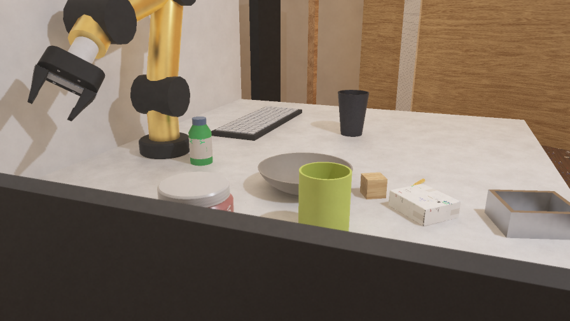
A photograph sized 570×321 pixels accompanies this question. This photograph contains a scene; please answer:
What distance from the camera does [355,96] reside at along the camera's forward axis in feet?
3.657

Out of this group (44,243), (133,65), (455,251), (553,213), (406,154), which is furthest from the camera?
(133,65)

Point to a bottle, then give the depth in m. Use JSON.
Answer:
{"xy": [200, 142], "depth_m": 0.919}

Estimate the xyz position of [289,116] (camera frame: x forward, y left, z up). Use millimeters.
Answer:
(1328, -13, 133)

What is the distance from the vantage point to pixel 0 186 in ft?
1.000

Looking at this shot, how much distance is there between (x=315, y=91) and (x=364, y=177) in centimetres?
196.8

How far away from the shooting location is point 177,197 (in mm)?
433

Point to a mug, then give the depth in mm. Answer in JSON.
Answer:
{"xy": [325, 195], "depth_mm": 598}

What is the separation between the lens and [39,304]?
33.0 centimetres

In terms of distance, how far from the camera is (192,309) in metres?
0.275

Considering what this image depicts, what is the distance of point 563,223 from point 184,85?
76.6 centimetres

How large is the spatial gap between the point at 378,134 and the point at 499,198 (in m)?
0.533

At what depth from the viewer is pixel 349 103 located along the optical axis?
1.125 metres

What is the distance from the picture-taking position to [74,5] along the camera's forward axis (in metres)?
0.809

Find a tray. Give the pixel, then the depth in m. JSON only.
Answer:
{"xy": [529, 220], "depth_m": 0.626}

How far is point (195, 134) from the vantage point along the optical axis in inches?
35.99

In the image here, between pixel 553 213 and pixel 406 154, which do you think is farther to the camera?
pixel 406 154

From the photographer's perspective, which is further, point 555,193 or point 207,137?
point 207,137

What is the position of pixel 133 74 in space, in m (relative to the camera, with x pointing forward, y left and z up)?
(1.090, 0.379, 0.215)

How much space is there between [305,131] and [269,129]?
0.101 meters

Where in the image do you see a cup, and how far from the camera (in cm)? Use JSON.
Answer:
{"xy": [352, 111], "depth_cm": 113.2}
